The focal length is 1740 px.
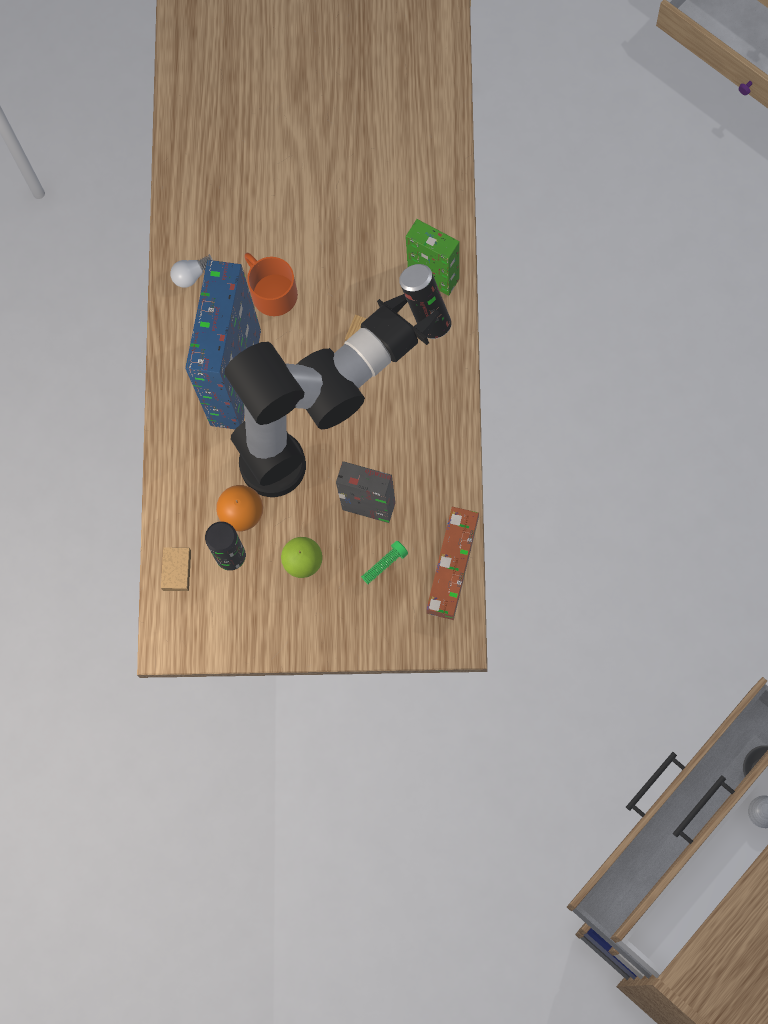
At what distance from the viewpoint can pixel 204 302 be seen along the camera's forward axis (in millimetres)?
2800

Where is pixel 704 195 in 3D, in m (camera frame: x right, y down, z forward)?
(0.739, -0.730, 4.010)

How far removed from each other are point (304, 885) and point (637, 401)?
1.29m

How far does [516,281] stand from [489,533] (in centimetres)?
59.9

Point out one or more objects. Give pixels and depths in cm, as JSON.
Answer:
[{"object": "box", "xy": [176, 569], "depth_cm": 296.4}, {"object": "can", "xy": [425, 298], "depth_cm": 271.8}]

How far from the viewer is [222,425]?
3039mm

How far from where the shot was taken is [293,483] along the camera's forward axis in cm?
298.6

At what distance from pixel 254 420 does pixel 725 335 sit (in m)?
1.55

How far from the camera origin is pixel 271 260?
3.06m

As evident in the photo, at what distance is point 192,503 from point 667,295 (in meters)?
1.43

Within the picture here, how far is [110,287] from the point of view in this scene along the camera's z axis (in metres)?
4.01

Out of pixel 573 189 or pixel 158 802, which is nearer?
pixel 158 802

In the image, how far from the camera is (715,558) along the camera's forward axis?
3779 millimetres

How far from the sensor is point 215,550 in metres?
2.86

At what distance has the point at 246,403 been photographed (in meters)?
2.65

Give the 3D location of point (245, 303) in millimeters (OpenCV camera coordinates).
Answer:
(-231, -348, 2904)

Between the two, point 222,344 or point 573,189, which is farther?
point 573,189

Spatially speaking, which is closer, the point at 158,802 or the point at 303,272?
the point at 303,272
